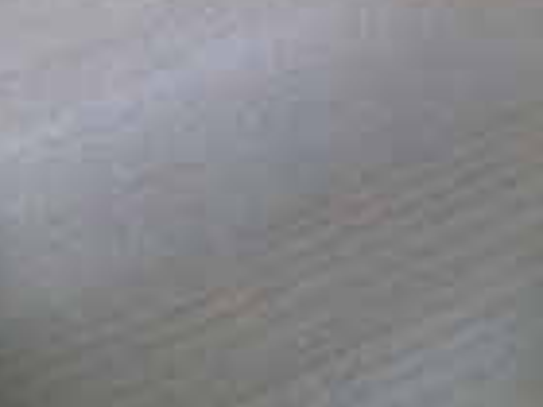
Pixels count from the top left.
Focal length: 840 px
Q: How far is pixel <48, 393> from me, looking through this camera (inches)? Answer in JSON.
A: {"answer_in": 4.3}
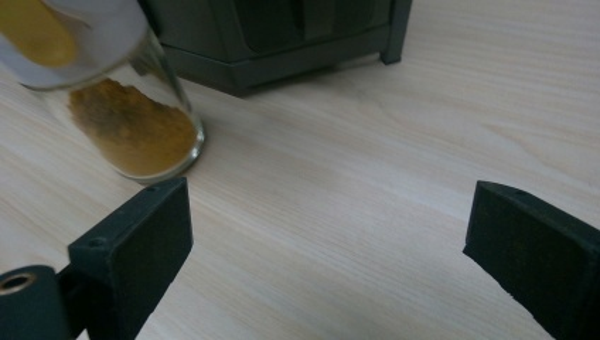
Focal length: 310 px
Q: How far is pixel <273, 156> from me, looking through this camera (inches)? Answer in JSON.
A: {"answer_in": 8.5}
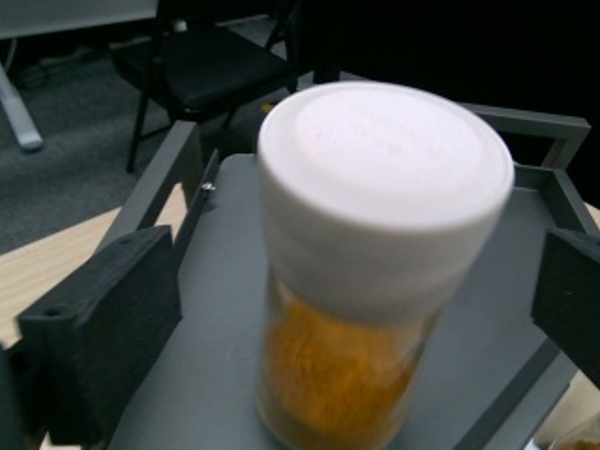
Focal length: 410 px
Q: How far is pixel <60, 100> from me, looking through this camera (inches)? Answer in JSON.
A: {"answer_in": 85.4}
